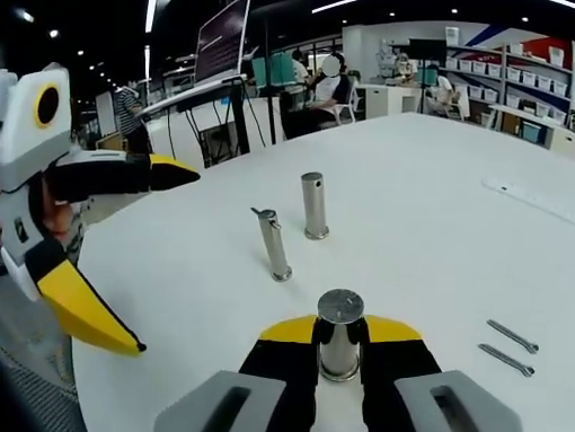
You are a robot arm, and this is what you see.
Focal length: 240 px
* **camera proximity the point at (198, 68) vs the point at (462, 262):** point at (462, 262)
* **farther from viewpoint the point at (330, 314) vs the point at (184, 129):** point at (184, 129)
* **range to the point at (315, 288) (inches):** 7.3
* **the point at (311, 164) depth from viewpoint (inches):** 16.5
* **the point at (486, 174) distance from lens (inches):** 12.4
